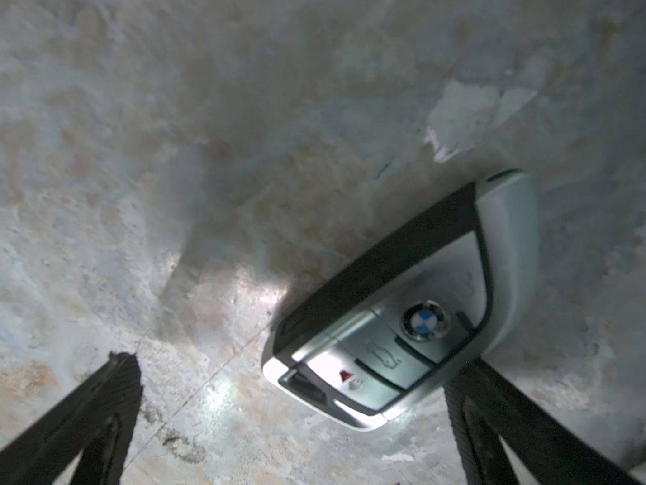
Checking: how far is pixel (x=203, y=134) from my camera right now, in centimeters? Somewhere near 7.8 cm.
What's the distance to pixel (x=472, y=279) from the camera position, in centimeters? About 7.9 cm.
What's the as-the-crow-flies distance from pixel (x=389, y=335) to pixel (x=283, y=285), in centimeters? Somewhere around 3.2 cm.
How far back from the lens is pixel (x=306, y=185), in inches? That's 3.3 in.
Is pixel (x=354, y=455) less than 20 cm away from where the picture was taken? yes
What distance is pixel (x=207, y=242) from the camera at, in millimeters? About 87 mm.
